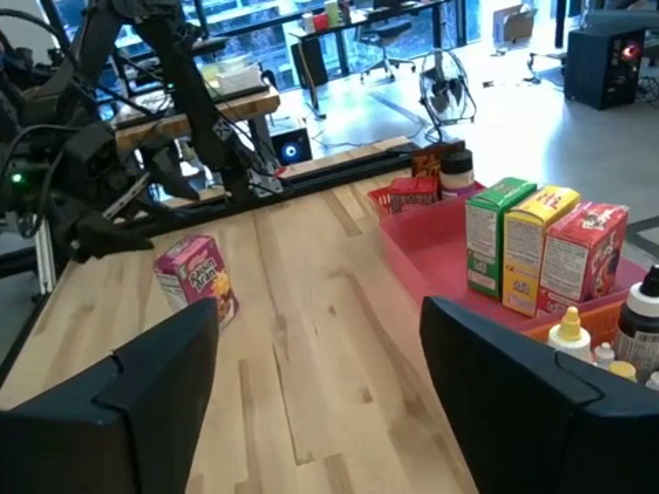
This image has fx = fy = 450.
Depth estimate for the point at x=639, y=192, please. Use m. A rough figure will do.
That's 2.25m.
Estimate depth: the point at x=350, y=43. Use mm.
Roughly 4577mm from the viewpoint.
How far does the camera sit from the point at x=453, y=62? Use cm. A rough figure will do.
The point at x=453, y=62 sits about 359cm away.
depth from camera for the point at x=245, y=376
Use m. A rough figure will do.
About 0.50m from the camera.
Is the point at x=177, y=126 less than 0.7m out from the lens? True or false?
False.
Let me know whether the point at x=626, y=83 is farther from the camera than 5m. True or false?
False.
